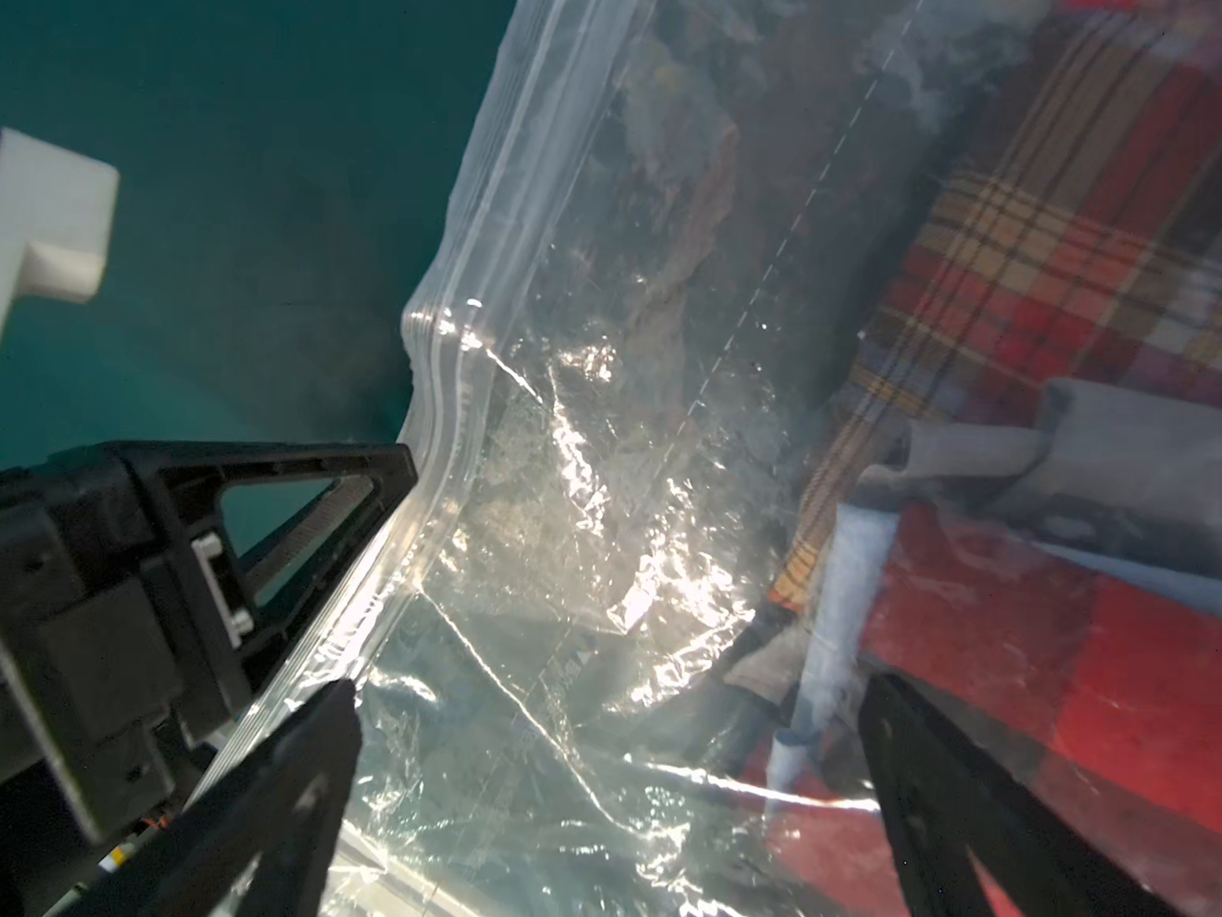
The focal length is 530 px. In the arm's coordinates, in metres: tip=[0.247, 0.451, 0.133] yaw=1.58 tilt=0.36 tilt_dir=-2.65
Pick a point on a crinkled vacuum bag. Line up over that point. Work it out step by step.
Crinkled vacuum bag: at (879, 318)
Spot straight below the gripper: (649, 534)
Error right in the image ≈ 0.078 m
Error up in the image ≈ 0.078 m
Image right, in the arm's axes = (cos(yaw), sin(yaw)) = (cos(1.58), sin(1.58)) = (-0.009, 1.000)
Image up, in the arm's axes = (-sin(yaw), cos(yaw)) = (-1.000, -0.009)
Move = error right · image right + error up · image up = 0.078 · (-0.009, 1.000) + 0.078 · (-1.000, -0.009) = (-0.079, 0.077) m
Goal = tip + move = (0.247, 0.451) + (-0.079, 0.077) = (0.168, 0.528) m
Distance to move = √((-0.079)² + 0.077²) = 0.110 m
Lined up before the move (within 0.02 m)? 0.110 ≥ 0.02, so no
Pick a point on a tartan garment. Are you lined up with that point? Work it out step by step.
Tartan garment: at (1089, 226)
Spot straight below the gripper: (649, 534)
Error right in the image ≈ 0.134 m
Error up in the image ≈ 0.103 m
Image right, in the arm's axes = (cos(yaw), sin(yaw)) = (cos(1.58), sin(1.58)) = (-0.009, 1.000)
Image up, in the arm's axes = (-sin(yaw), cos(yaw)) = (-1.000, -0.009)
Move = error right · image right + error up · image up = 0.134 · (-0.009, 1.000) + 0.103 · (-1.000, -0.009) = (-0.104, 0.133) m
Goal = tip + move = (0.247, 0.451) + (-0.104, 0.133) = (0.143, 0.584) m
Distance to move = √((-0.104)² + 0.133²) = 0.169 m
Lined up (within 0.02 m)? 0.169 ≥ 0.02, so no
